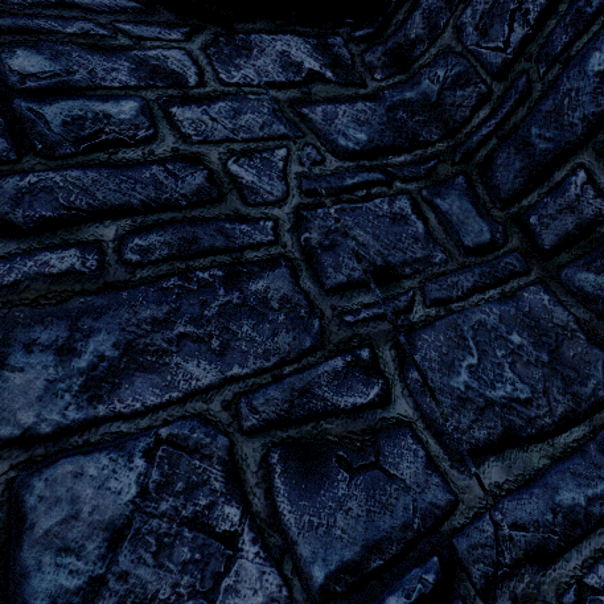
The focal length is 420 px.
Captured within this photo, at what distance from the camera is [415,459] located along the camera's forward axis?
1.79 m

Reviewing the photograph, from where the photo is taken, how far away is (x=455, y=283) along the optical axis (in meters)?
2.32

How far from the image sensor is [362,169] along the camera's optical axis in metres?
2.55

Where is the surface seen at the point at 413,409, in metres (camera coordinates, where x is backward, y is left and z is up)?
(-1.89, -0.51, -0.49)

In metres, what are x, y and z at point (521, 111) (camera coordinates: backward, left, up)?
(-2.41, -1.34, 1.16)

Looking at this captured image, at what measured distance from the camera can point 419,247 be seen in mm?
2372

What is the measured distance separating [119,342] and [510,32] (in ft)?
8.80

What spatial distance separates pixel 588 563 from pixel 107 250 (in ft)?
8.15

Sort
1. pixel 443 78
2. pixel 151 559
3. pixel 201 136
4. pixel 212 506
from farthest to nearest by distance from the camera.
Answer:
pixel 443 78 > pixel 201 136 > pixel 212 506 > pixel 151 559

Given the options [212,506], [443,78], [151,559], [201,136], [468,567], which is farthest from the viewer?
[443,78]

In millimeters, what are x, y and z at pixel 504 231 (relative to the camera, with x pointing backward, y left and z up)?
(-2516, -1275, 442)

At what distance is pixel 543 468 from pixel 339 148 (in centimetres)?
208

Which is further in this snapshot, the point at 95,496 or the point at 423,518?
the point at 423,518

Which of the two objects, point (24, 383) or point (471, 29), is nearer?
point (24, 383)

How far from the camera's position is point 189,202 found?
2.10 meters

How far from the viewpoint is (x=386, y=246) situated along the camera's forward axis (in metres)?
2.31

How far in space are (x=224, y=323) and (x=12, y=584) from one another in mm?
1015

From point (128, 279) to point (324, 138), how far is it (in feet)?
4.78

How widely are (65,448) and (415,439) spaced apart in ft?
4.33

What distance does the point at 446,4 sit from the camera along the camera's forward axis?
268 cm

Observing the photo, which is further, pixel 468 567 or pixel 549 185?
pixel 549 185

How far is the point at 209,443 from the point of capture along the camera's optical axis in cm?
163

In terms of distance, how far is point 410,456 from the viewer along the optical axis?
1.79 m
